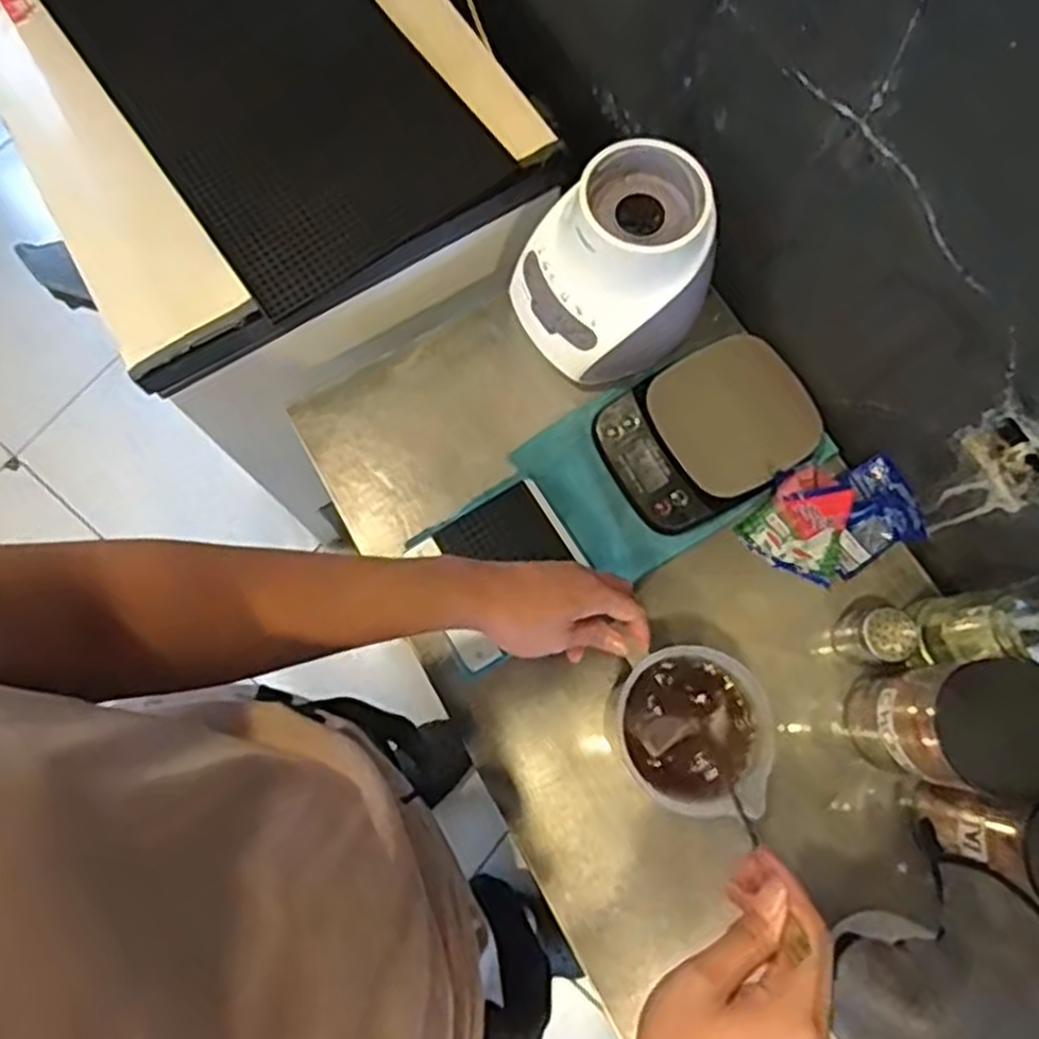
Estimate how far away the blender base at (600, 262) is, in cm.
75.8
